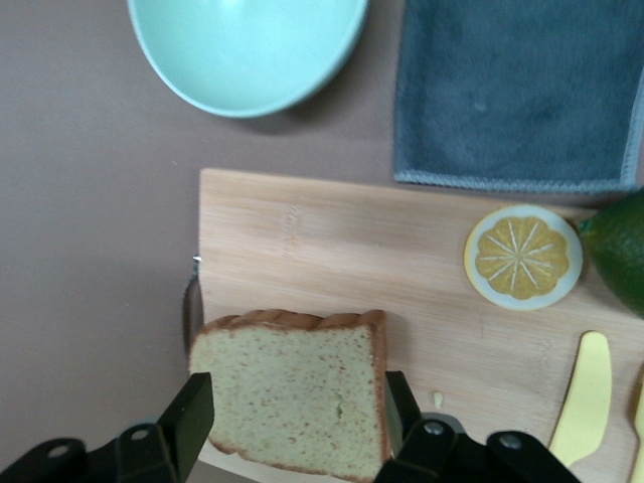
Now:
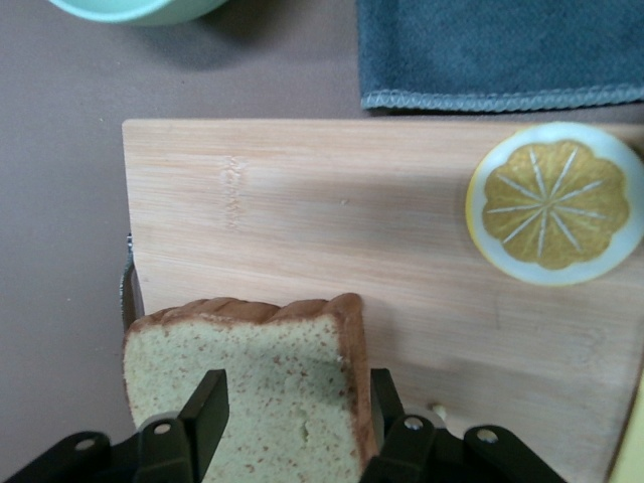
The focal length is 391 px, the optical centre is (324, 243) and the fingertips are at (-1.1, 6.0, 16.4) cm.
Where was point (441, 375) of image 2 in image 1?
[440, 370]
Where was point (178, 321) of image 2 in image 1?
[242, 326]
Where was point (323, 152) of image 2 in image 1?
[364, 208]
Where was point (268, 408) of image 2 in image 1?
[311, 393]
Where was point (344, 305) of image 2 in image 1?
[376, 318]
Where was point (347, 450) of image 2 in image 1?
[371, 424]
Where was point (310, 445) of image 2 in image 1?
[343, 421]
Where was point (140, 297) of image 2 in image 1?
[201, 306]
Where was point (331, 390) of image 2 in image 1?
[363, 379]
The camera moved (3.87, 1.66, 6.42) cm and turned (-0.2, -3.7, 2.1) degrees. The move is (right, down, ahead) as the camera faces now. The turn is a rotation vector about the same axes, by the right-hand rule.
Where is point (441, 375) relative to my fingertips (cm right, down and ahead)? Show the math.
In image 1: (440, 370)
Lens distortion: small
With the camera's turn undone = (440, 370) rotated by (0.2, 3.7, -2.1) degrees = (473, 366)
Shift in x = 473 − 441 = 32 px
Pixels from centre = 473 − 324 = 149 px
Depth = (focal length × move right − pixels from centre × move ahead) ÷ shift = (391 × 3.87 − 149 × 6.42) ÷ 32 = (1513.17 − 956.58) ÷ 32 = 556.59 ÷ 32 = 17.4 cm
Right of the camera = (x − centre x) × depth ÷ focal length = (441 − 324) × 17.4 ÷ 391 = 5.2 cm
Down from the camera = (y − centre y) × depth ÷ focal length = (375 − 243) × 17.4 ÷ 391 = 5.9 cm
From the fingertips = (right, down, depth) − fingertips = (5.2, 5.9, 17.4) − (-1.1, 6.0, 16.4) = (6.3, -0.1, 1.0) cm
Between the fingers? no
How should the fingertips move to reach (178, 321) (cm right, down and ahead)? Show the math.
In image 1: (242, 326)
Lens distortion: small
With the camera's turn undone = (242, 326) rotated by (0.2, 3.7, -2.1) degrees = (271, 326)
Shift in x = 271 − 178 = 93 px
Pixels from centre = 271 − 324 = -53 px
Depth = (focal length × move right − pixels from centre × move ahead) ÷ shift = (391 × 3.87 − (-53) × 6.42) ÷ 93 = (1513.17 − (-340.26)) ÷ 93 = 1853.43 ÷ 93 = 19.9 cm
Right of the camera = (x − centre x) × depth ÷ focal length = (178 − 324) × 19.9 ÷ 391 = -7.4 cm
Down from the camera = (y − centre y) × depth ÷ focal length = (321 − 243) × 19.9 ÷ 391 = 4.0 cm
From the fingertips = (right, down, depth) − fingertips = (-7.4, 4.0, 19.9) − (-1.1, 6.0, 16.4) = (-6.3, -2.0, 3.5) cm
Between the fingers? no
